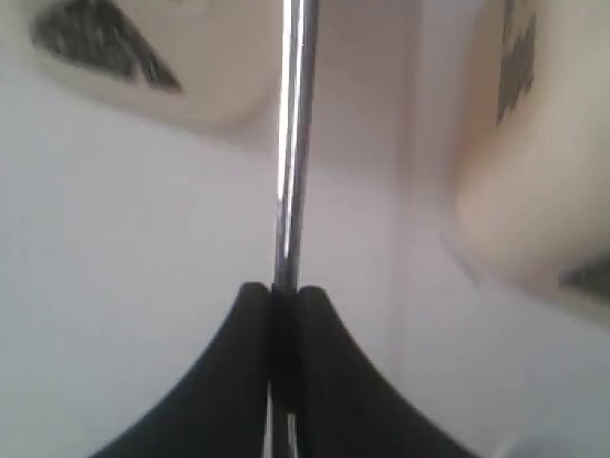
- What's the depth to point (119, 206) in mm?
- 299 millimetres
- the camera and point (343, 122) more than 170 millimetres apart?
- yes
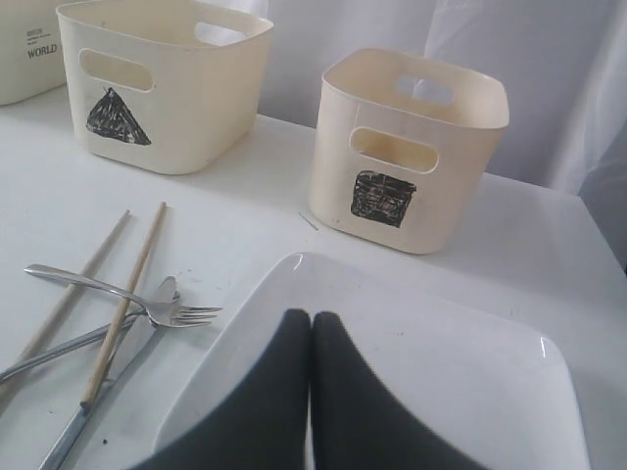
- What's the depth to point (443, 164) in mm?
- 406 millimetres
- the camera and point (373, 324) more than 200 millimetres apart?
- yes
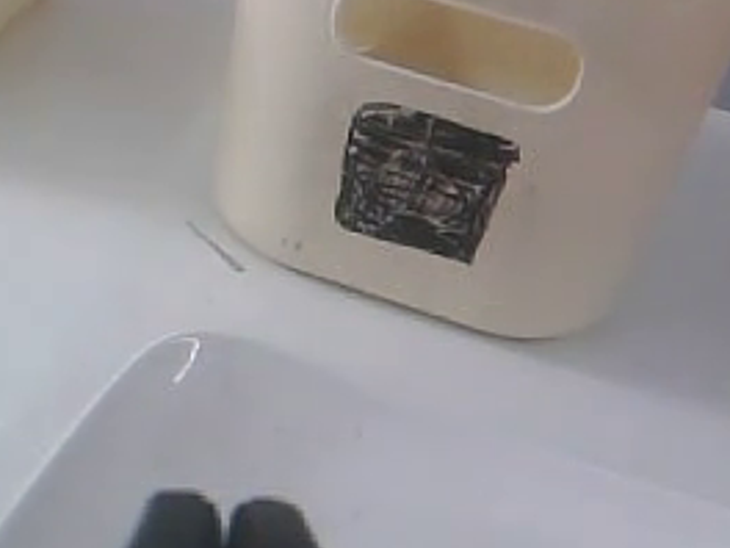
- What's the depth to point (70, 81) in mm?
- 591 millimetres
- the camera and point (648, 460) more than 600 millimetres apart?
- no
